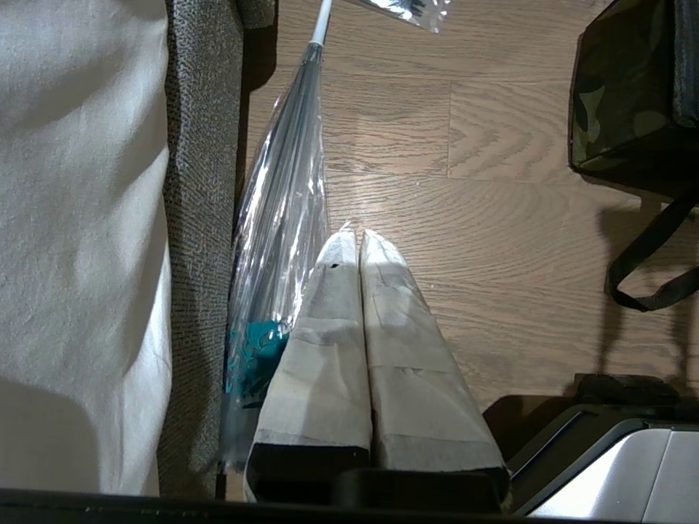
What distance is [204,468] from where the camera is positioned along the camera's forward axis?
40.9cm

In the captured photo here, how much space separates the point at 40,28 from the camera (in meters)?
0.16

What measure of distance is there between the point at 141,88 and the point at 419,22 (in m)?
0.51

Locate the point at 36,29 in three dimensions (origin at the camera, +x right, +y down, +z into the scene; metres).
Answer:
(-0.109, -0.081, 0.156)

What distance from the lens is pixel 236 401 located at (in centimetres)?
50.9

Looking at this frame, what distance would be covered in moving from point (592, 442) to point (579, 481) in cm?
3.0

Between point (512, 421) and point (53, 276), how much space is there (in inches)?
23.08

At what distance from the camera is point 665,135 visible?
1.595 ft

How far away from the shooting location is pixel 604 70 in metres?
0.58

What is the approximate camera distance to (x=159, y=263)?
0.26m

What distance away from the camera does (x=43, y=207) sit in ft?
0.53

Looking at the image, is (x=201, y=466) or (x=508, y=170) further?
(x=508, y=170)

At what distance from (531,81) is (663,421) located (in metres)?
0.46

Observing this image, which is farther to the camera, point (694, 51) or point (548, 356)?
point (548, 356)

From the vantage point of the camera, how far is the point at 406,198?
0.63 meters

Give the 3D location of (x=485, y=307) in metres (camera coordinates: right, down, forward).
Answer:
(0.174, 0.060, 0.624)

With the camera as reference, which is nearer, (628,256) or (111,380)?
(111,380)
